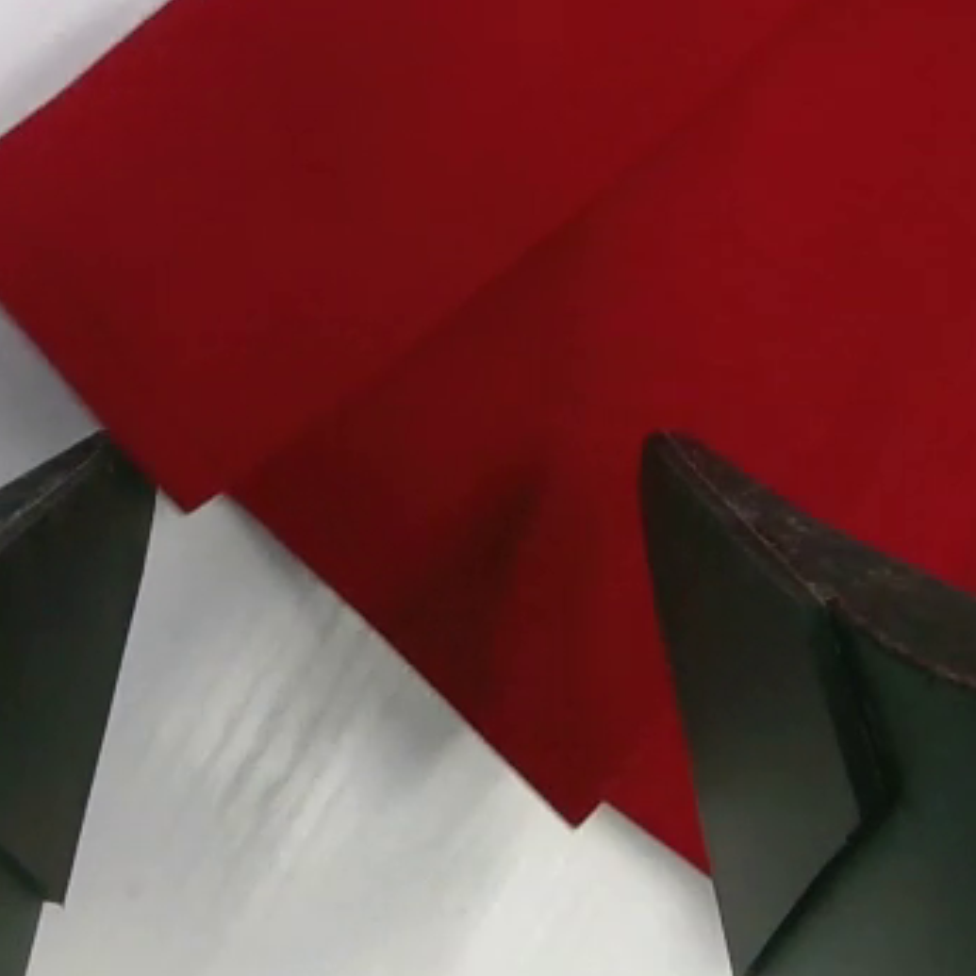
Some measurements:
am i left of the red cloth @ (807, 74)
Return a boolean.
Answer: True
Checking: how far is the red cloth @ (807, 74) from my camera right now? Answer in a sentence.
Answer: The depth is 17.5 centimeters.
